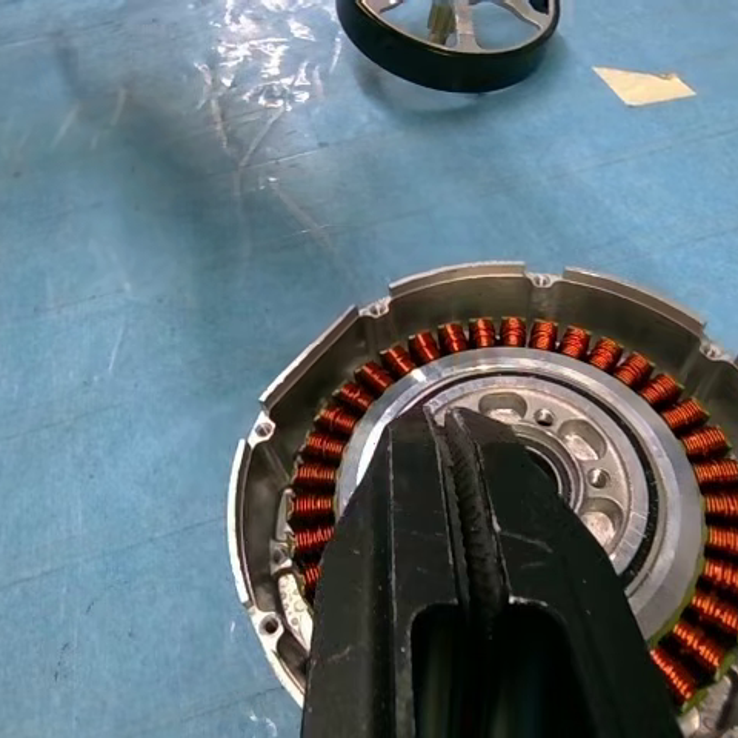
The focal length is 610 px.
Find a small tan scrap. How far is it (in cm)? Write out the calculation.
Pixel: (643, 85)
Edge pixels: (607, 85), (694, 94)
Size in pixels = √((694 − 607)² + (94 − 85)²) = 87 px
Real size ≈ 3.0 cm
Distance = focal length × real size ÷ size in pixels = 610 × 3.0 ÷ 87 = 21.0 cm
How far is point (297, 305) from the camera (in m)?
0.174
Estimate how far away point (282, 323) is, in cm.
17.0
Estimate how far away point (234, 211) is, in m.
0.201
